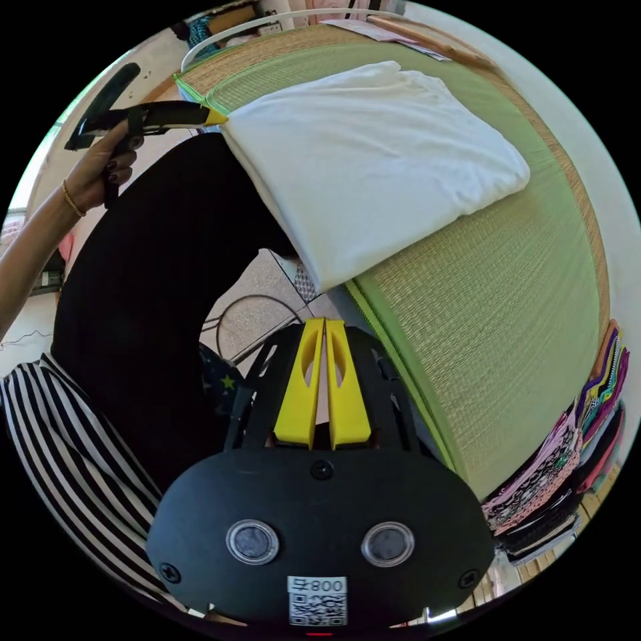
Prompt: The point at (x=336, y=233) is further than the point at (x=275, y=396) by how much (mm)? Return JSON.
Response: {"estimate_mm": 79}

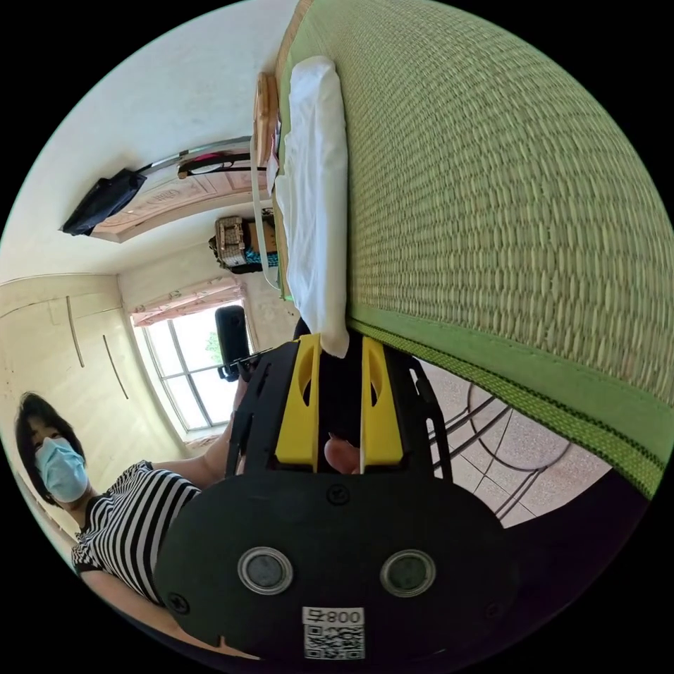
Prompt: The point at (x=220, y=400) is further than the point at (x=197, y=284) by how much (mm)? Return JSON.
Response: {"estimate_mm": 766}

